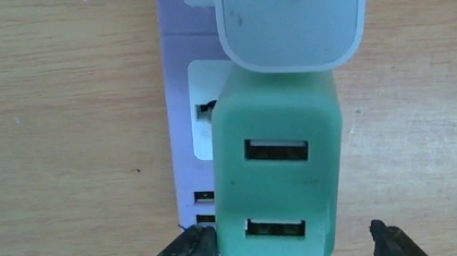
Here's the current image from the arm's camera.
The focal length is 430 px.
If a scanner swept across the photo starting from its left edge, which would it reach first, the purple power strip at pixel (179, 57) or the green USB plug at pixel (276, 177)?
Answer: the purple power strip
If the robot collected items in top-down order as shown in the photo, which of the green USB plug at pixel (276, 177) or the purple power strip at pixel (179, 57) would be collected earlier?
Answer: the purple power strip
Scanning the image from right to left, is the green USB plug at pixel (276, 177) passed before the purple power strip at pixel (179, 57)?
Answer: yes
